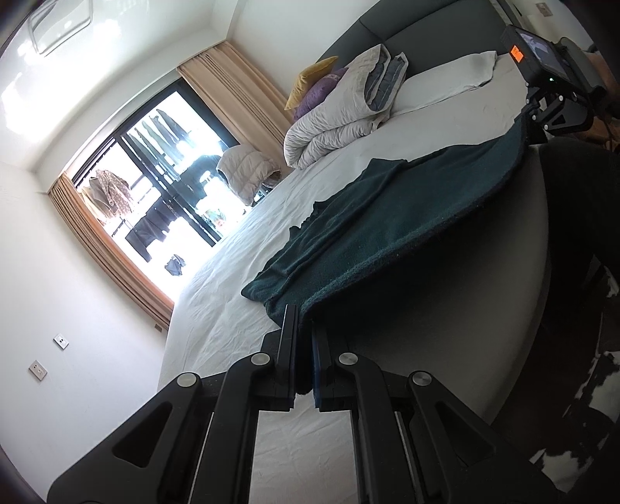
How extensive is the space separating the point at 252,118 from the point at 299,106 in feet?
3.870

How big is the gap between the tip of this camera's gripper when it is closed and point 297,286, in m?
0.287

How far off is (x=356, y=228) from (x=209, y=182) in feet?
11.379

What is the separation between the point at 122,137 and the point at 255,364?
3156 mm

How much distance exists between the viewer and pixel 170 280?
10.928ft

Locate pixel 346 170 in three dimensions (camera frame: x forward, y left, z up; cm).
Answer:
(84.3, -15.8, 29.7)

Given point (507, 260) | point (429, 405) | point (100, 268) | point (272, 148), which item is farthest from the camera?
point (272, 148)

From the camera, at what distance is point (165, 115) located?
248.4 centimetres

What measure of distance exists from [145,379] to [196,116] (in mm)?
2831

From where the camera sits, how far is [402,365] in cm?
19.6

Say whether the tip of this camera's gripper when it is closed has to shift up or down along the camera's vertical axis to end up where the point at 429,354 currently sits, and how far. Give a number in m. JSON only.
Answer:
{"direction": "down", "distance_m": 0.060}

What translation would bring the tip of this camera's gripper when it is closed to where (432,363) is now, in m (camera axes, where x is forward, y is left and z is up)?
(0.045, -0.115, -0.067)

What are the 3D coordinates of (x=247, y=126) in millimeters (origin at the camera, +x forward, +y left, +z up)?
(2383, 625, 1383)

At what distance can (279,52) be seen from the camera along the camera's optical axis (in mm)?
1977

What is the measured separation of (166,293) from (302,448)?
99.76 inches

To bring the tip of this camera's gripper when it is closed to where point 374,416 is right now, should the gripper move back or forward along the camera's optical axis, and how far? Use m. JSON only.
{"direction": "back", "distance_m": 0.079}

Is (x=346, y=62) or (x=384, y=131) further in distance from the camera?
(x=346, y=62)

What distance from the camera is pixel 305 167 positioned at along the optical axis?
1679mm

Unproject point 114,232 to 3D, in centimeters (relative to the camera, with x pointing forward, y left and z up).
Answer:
(288.4, 294.8, 27.5)

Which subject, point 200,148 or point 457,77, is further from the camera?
point 200,148

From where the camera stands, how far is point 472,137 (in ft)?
1.312

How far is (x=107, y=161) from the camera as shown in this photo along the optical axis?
91.82 inches

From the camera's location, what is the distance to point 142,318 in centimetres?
194.9

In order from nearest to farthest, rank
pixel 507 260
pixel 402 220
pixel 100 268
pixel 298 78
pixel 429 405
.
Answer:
pixel 429 405 < pixel 507 260 < pixel 402 220 < pixel 298 78 < pixel 100 268

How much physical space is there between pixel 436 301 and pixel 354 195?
383 millimetres

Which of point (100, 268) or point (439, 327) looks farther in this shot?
point (100, 268)

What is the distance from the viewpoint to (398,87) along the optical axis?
1.103 m
